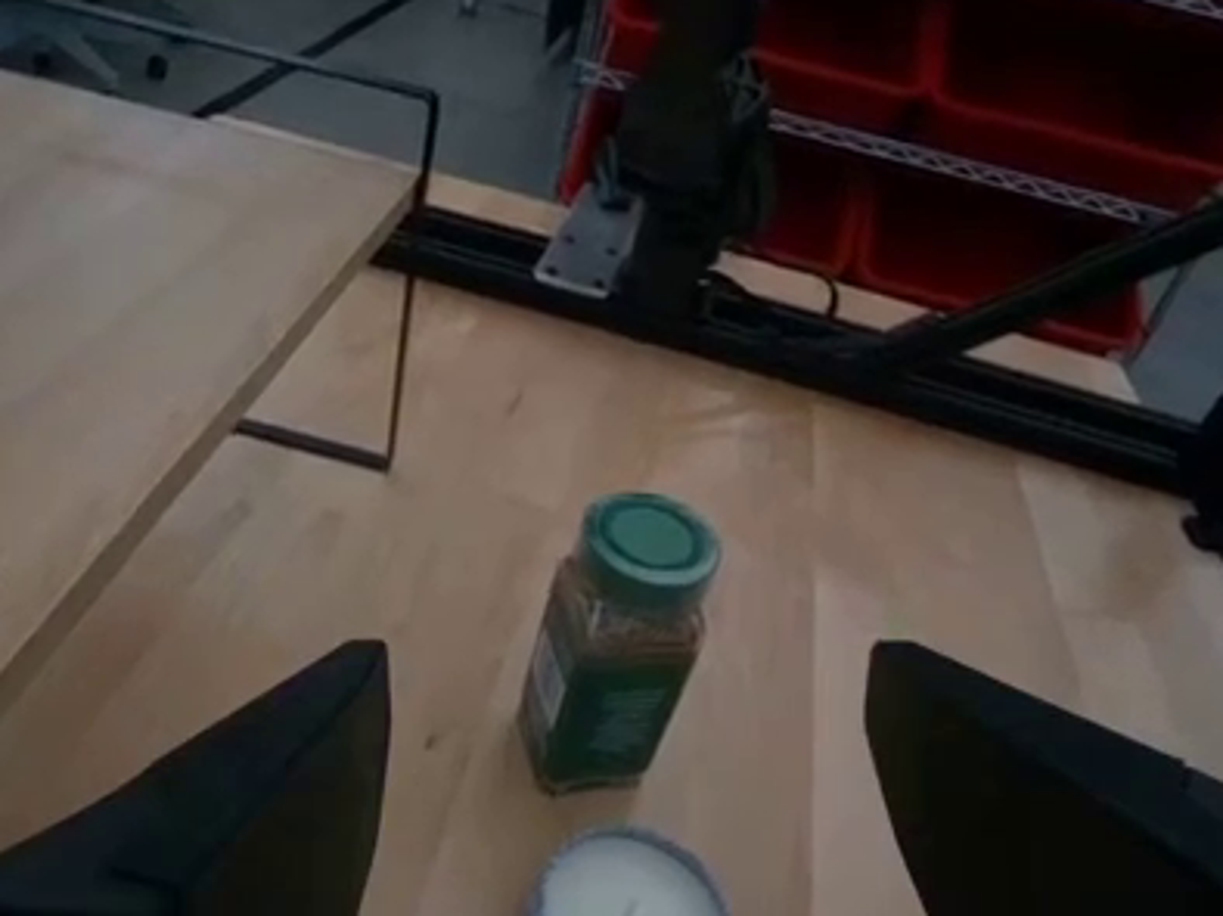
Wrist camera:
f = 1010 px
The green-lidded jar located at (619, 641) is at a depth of 12.5 in.
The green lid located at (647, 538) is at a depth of 12.4 in.
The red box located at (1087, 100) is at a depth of 72.2 in.
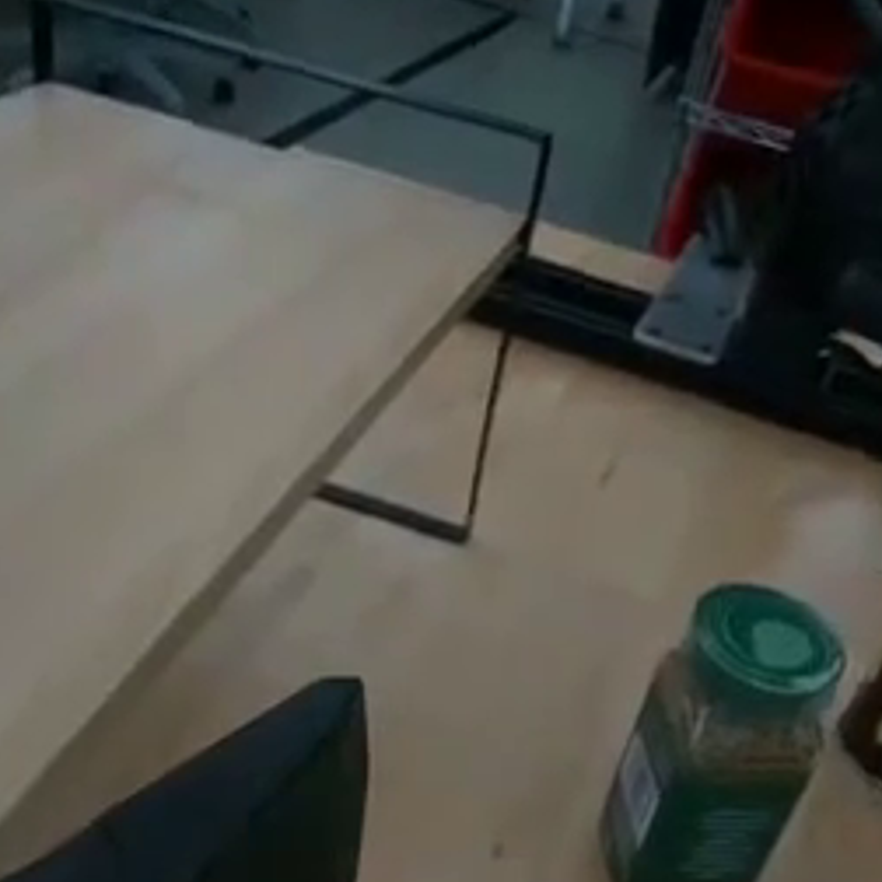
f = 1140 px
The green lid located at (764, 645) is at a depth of 12.3 in.
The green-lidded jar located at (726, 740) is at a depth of 12.4 in.
